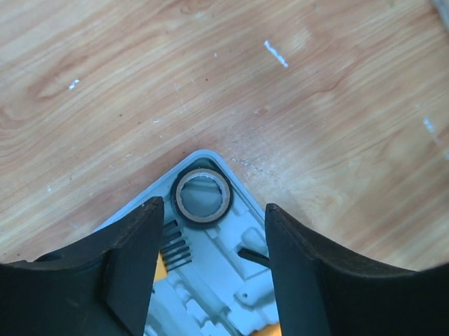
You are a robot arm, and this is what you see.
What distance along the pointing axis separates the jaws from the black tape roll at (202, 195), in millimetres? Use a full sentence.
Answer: The black tape roll at (202, 195) lies ahead of the gripper tips, along the gripper axis, by 42 mm.
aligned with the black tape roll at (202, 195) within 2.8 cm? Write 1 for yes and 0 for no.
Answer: 0
